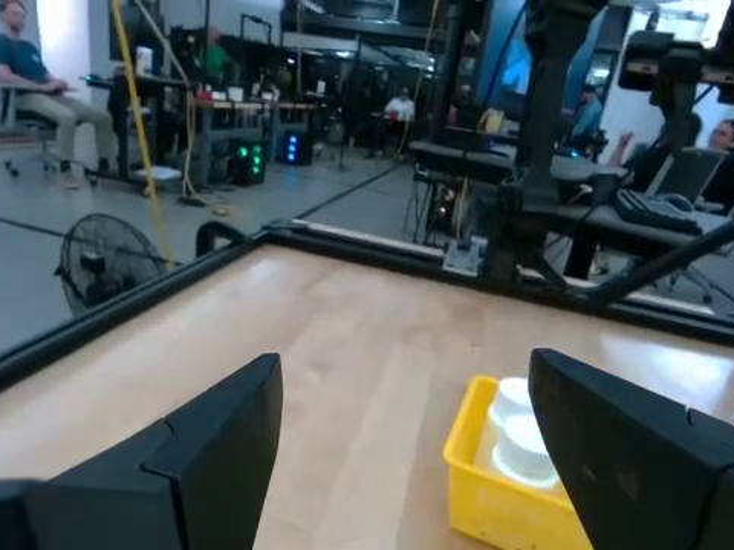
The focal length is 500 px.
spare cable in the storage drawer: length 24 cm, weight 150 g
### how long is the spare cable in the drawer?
The spare cable is listed as 24 cm long.

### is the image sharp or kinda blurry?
It's a bit soft and blurry overall, especially in the background.

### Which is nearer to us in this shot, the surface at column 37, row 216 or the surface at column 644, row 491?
surface at column 644, row 491

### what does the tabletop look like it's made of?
light wood or wood laminate

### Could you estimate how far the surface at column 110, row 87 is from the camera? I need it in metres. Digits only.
3.65

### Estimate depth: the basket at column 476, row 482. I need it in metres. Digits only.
0.28

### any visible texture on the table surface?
Yes, it has a faint wood-grain look with lighter and darker strips.

